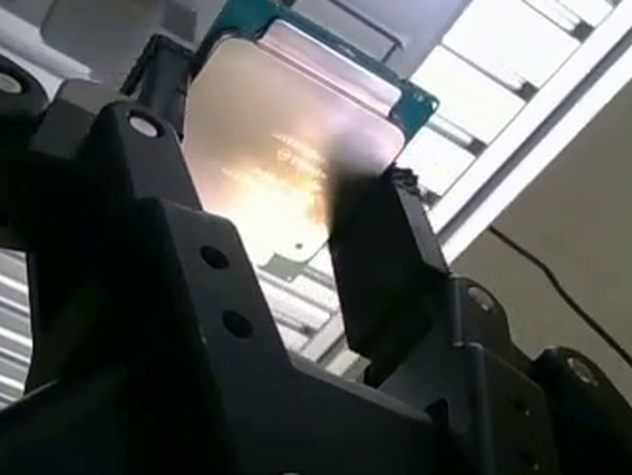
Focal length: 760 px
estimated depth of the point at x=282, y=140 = 0.142 m
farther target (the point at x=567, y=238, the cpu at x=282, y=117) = the point at x=567, y=238
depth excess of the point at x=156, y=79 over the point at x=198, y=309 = 0.050 m
